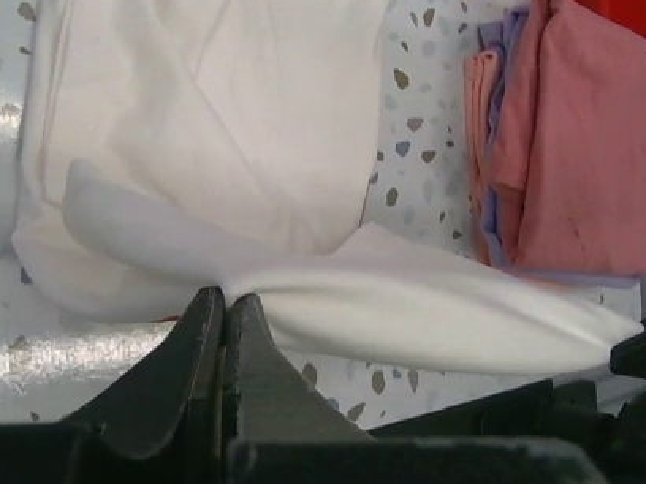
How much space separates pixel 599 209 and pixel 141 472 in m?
0.585

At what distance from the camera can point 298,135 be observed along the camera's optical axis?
436 mm

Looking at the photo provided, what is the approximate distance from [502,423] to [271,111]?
0.367 m

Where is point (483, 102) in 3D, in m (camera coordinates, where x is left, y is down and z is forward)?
(-0.140, -0.123, 0.548)

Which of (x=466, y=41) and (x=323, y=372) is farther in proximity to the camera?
(x=466, y=41)

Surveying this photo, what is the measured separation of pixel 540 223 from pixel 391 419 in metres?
0.195

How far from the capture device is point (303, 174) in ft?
1.440

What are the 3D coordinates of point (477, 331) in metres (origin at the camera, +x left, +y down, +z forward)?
(-0.053, 0.031, 0.223)

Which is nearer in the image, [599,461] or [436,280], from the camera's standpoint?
[436,280]

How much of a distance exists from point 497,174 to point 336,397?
0.714ft

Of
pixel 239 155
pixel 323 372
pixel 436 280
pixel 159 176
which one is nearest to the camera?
pixel 436 280

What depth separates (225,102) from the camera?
1.299 feet

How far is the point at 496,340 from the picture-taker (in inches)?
9.12

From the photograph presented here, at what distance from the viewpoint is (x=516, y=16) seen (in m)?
0.536

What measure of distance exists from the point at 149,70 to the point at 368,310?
241 mm

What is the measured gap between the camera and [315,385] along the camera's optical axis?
45.2cm

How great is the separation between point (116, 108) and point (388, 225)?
0.238 meters

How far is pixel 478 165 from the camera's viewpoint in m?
0.557

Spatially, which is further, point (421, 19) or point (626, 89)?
point (626, 89)

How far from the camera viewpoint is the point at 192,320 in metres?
0.117

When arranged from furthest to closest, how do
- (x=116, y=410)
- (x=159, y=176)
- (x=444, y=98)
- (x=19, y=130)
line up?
1. (x=444, y=98)
2. (x=159, y=176)
3. (x=19, y=130)
4. (x=116, y=410)

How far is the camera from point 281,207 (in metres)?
0.426

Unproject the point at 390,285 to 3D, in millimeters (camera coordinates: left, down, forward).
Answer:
(-20, 13, 189)
